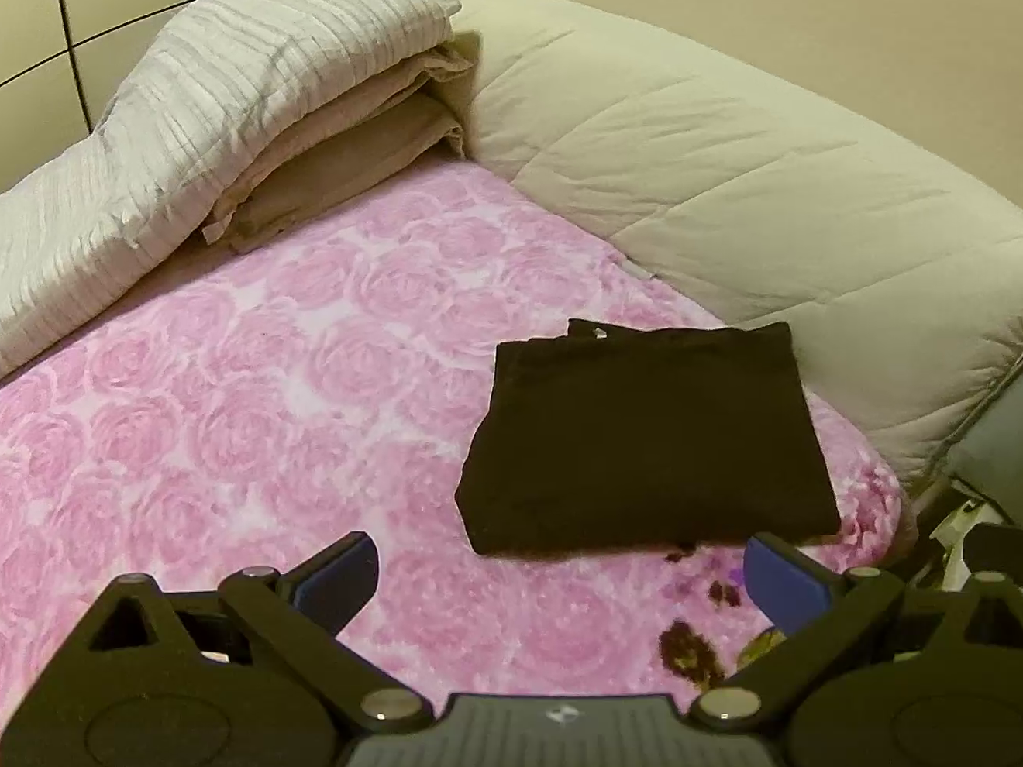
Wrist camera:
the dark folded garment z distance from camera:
20.4 inches.
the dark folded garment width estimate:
12.7 inches.
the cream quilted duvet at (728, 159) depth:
22.7 inches.
